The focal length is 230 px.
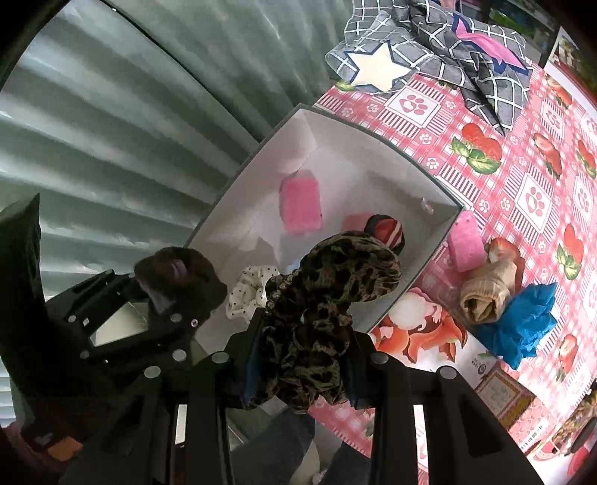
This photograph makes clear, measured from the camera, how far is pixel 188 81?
42.4 cm

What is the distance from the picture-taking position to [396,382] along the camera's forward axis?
0.203 feet

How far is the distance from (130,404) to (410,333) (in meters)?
0.213

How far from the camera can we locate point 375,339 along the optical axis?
199 mm

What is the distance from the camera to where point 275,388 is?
0.288 feet

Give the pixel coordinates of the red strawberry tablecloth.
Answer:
[530, 194]

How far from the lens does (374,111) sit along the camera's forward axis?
0.927 feet

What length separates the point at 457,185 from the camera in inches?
9.56

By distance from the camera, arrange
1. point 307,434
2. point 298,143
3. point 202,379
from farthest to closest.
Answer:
point 307,434, point 298,143, point 202,379

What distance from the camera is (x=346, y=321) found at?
8.8 centimetres

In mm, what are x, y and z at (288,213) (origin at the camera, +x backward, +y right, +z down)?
(-288, -17, -53)

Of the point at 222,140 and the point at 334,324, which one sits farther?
the point at 222,140

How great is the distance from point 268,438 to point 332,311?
0.466m

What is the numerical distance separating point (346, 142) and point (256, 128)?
691 millimetres

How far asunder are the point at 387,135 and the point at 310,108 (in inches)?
5.02

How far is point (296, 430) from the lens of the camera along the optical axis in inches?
17.14

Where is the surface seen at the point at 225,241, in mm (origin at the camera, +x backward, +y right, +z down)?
(-315, -108, -19)

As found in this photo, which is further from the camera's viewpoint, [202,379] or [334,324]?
[334,324]
